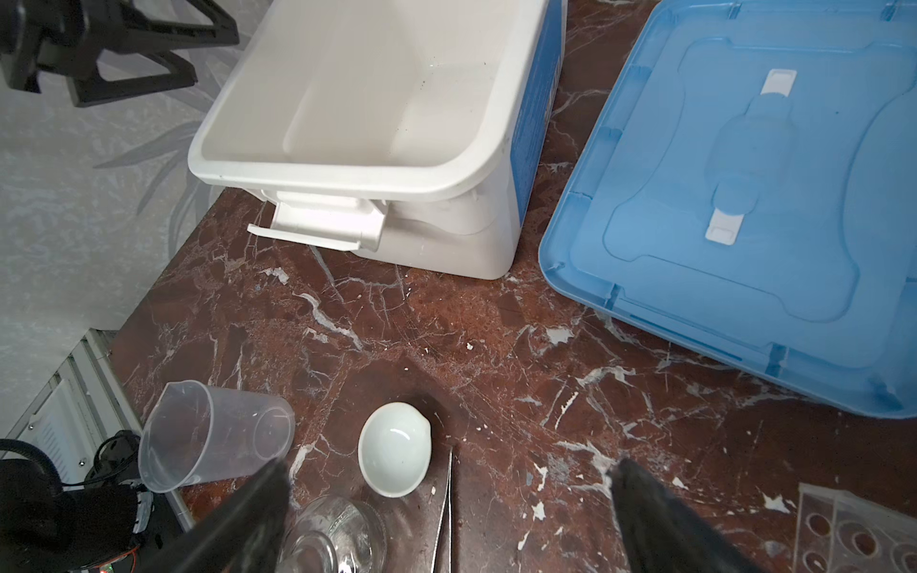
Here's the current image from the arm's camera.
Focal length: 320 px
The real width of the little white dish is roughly 6.4 cm.
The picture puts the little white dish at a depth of 27.3 cm.
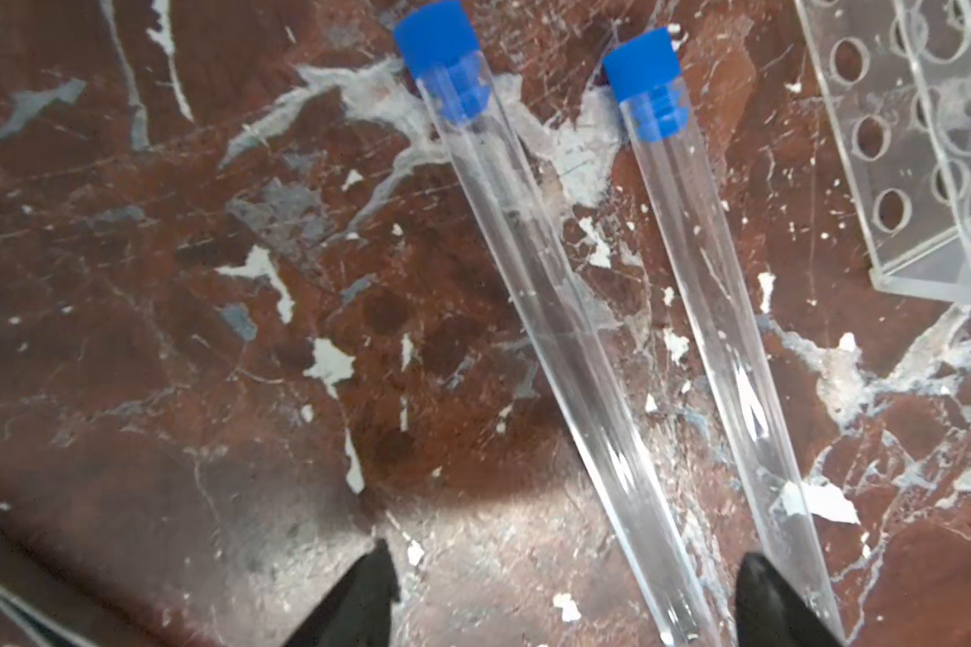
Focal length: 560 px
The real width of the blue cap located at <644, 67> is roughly 1.4 cm.
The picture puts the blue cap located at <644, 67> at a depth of 12.0 cm.
